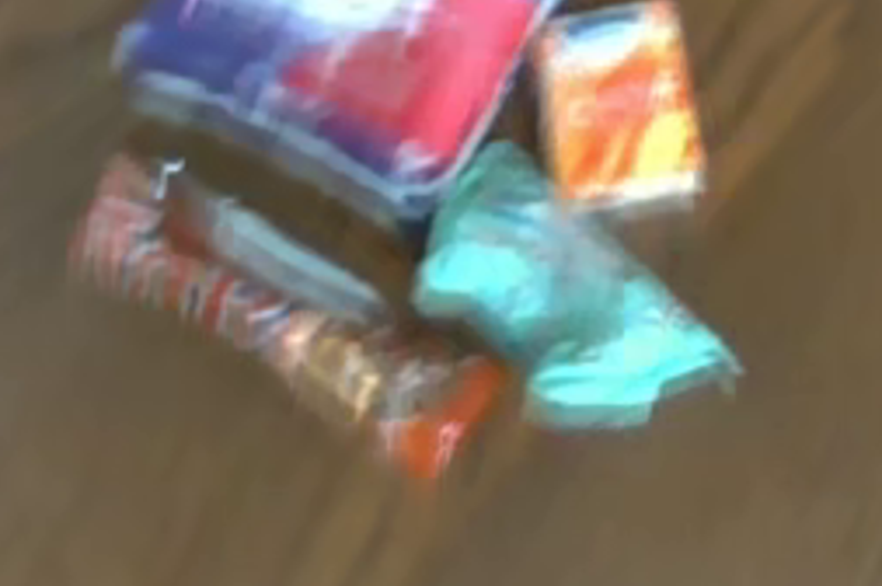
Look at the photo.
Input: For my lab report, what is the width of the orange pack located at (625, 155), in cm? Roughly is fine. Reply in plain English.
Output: The physical width of the orange pack located at (625, 155) comes out to 6 centimetres.
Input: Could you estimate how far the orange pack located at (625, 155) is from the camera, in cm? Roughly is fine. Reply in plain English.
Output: The range from the camera to the orange pack located at (625, 155) is 42 centimetres.
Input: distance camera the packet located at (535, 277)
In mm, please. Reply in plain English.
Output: In camera coordinates, the packet located at (535, 277) has a depth of 394 millimetres.
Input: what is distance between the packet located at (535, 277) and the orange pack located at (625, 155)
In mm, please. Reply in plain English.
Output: The real-world distance between the packet located at (535, 277) and the orange pack located at (625, 155) is approximately 61 millimetres.
